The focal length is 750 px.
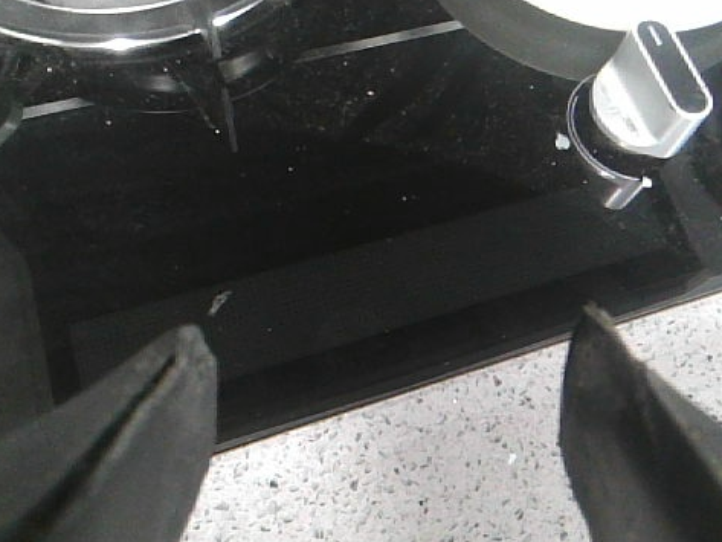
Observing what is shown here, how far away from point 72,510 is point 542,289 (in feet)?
0.68

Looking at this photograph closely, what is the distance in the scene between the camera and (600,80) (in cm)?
27.7

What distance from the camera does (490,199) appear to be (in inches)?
10.77

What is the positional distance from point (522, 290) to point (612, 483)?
0.543 feet

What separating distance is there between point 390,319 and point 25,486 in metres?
0.19

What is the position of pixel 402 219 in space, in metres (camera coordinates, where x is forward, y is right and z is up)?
(0.269, 0.015, 0.019)

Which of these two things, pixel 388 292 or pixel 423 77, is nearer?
pixel 388 292

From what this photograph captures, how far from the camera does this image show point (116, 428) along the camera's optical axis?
0.09 metres

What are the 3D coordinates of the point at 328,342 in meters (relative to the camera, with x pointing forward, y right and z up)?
(0.251, -0.010, -0.024)

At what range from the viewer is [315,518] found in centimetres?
23.4

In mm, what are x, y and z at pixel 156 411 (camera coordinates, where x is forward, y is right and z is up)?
(93, -24, -17)

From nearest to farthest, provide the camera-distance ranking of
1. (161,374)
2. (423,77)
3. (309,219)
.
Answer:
(161,374), (309,219), (423,77)

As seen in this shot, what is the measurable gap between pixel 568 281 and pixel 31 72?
21.1 centimetres

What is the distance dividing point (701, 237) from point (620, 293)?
41 millimetres

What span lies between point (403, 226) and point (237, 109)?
0.08m

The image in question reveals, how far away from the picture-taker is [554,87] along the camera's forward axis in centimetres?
29.4

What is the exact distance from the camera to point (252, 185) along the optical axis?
0.27 metres

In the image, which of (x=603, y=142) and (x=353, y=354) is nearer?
(x=353, y=354)

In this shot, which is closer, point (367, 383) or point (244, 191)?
point (367, 383)

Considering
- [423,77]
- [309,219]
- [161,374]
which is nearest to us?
[161,374]

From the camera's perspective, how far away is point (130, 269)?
10.13 inches

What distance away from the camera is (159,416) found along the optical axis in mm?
94

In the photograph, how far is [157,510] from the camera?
0.321 ft
